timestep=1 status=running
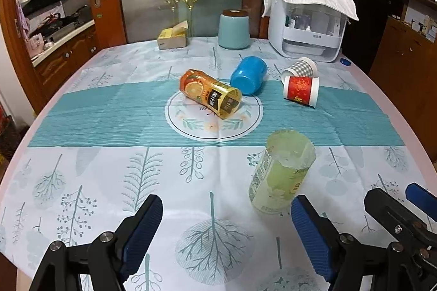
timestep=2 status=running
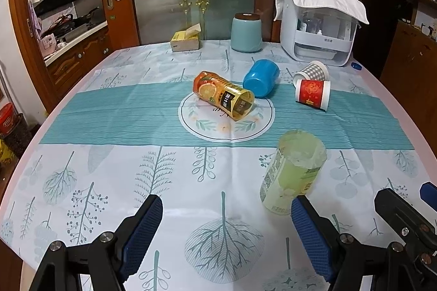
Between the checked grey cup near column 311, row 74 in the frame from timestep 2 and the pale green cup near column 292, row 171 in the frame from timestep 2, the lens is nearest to the pale green cup.
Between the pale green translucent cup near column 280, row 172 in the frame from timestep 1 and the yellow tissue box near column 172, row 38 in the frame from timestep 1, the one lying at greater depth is the yellow tissue box.
